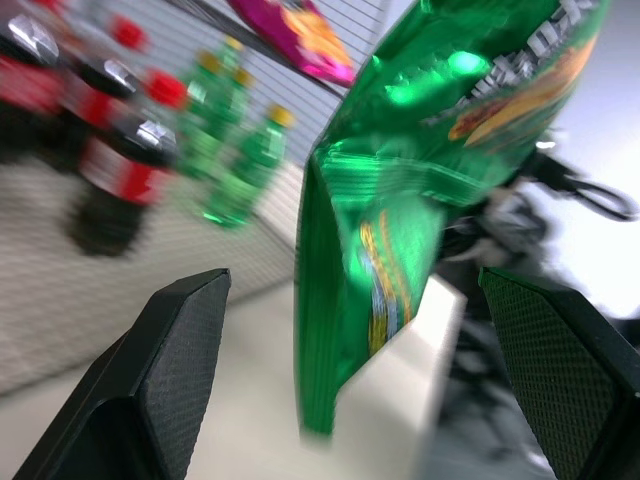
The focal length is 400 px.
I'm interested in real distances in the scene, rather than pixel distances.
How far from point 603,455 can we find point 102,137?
0.314 meters

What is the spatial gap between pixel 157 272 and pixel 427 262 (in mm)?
267

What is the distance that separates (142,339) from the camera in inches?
2.56

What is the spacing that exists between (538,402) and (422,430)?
1.126ft

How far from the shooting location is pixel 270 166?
448mm

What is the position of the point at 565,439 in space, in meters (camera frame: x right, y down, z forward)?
(0.044, 0.035, 0.069)

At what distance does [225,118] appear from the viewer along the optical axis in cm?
49.7

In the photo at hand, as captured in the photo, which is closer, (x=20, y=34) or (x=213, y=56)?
(x=20, y=34)

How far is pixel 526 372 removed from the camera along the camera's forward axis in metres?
0.081

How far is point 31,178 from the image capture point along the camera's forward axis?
351 mm

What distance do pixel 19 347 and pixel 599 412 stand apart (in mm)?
278

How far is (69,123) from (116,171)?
11.6cm

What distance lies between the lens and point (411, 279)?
0.495 feet

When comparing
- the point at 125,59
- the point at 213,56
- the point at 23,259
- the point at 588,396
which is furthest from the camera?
the point at 213,56

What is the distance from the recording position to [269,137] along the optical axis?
438mm

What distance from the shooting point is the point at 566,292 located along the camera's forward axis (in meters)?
0.078

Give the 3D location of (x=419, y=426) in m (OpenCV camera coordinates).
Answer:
(0.098, 0.179, 0.382)

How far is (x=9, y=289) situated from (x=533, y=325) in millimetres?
303

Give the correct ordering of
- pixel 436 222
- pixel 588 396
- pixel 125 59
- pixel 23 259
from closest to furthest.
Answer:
pixel 588 396
pixel 436 222
pixel 23 259
pixel 125 59

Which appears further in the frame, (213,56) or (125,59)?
(213,56)

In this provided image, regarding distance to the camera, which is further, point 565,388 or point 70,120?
point 70,120

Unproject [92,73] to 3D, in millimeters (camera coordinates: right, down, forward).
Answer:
(-194, -146, 329)

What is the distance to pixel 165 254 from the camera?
0.374 m
